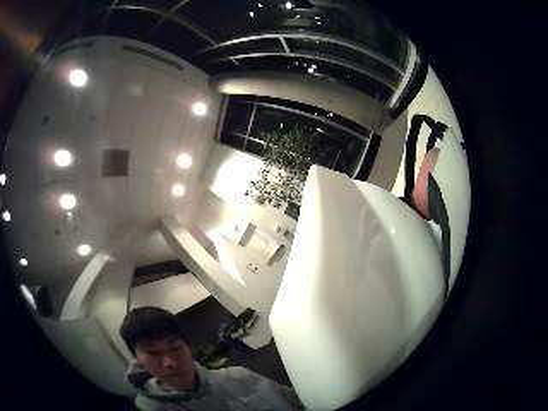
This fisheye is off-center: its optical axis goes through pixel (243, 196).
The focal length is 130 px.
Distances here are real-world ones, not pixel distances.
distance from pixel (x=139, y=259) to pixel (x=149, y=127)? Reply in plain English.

I'd say 4.27m.

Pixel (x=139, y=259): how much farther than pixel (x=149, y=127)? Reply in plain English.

1.37m, approximately.

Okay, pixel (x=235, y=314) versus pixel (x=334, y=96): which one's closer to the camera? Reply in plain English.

pixel (x=334, y=96)

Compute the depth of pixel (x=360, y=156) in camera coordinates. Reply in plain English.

About 2.25m from the camera.

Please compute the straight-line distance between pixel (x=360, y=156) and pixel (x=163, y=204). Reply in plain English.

About 5.23m apart.

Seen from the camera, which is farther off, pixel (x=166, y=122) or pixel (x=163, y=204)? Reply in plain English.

Pixel (x=163, y=204), by depth.

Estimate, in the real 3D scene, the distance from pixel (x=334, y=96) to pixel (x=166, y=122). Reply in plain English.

Around 3.28m, point to point.

